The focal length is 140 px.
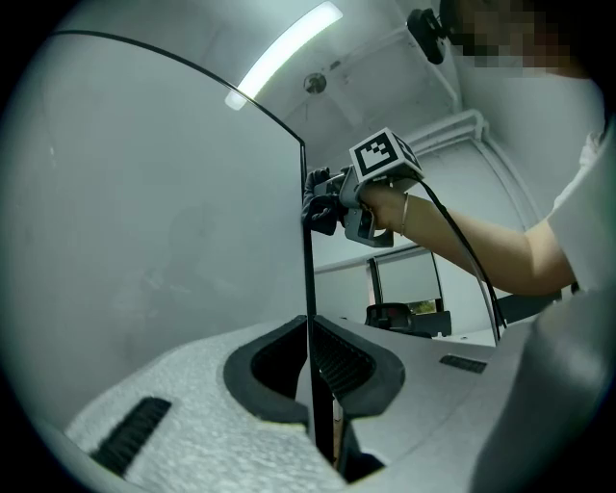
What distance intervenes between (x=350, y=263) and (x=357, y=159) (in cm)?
195.9

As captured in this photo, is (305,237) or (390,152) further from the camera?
(305,237)

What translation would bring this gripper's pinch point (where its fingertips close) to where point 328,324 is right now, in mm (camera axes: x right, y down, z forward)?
(6, -1, -18)

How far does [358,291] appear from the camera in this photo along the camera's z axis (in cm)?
189.1

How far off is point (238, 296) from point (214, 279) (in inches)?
1.27

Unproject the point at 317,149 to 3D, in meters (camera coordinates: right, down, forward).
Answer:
(0.156, -1.635, 2.146)

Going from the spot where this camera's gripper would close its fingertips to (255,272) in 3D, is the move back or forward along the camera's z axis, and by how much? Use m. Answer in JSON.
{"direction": "forward", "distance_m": 0.063}

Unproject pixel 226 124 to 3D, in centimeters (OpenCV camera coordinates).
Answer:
(-13.8, -21.0, 18.3)

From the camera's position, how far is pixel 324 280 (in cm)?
229.6

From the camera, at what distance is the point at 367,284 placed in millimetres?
1829

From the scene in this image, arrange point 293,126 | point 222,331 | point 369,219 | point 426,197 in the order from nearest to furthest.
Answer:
1. point 222,331
2. point 369,219
3. point 426,197
4. point 293,126

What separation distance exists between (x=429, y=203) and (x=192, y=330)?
12.57 inches

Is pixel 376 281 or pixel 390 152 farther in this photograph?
pixel 376 281

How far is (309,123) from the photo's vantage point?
1.765 m

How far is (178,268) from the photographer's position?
122 millimetres

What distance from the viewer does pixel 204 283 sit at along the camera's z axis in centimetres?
13.4

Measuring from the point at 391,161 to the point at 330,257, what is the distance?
6.789ft

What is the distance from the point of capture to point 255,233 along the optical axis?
0.618ft

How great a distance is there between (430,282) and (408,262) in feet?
1.147

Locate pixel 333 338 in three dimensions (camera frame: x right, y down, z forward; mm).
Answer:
(15, 55, 78)

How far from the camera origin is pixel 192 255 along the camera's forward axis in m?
0.123

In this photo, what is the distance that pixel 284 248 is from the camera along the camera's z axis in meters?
0.222

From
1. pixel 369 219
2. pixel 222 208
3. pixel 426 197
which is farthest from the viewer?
pixel 426 197

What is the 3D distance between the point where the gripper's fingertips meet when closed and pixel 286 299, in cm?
9.9

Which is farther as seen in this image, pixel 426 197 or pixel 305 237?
pixel 426 197

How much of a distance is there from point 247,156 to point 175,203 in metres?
0.143

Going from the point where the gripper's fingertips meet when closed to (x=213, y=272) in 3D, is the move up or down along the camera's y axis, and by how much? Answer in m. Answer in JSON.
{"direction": "up", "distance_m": 0.026}
